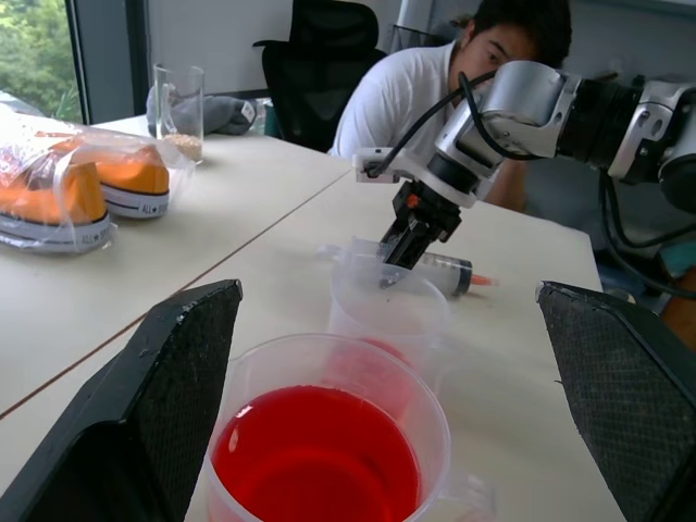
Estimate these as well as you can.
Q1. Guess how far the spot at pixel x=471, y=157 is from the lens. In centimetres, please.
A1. 35.3 centimetres

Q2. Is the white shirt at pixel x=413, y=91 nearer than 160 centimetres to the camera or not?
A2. Yes

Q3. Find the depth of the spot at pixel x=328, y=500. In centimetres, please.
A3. 20.7 centimetres

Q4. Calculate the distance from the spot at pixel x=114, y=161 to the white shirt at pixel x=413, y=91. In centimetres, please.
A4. 67.9 centimetres

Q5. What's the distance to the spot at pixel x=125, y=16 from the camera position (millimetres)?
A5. 917 millimetres

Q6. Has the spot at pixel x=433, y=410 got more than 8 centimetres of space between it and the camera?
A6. Yes

